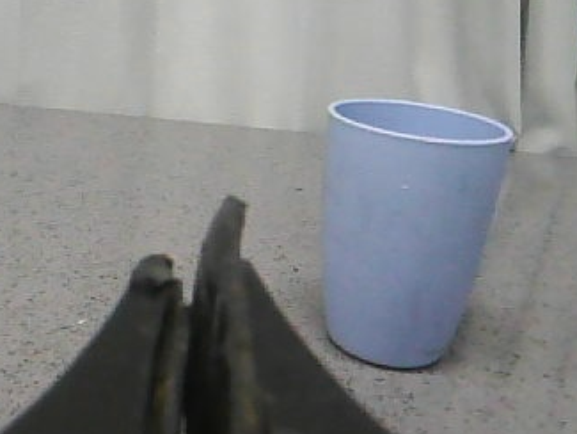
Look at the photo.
the cup width: 6.7 cm
object length the cup: 12.0 cm
sensor-to-cup distance: 34.7 cm
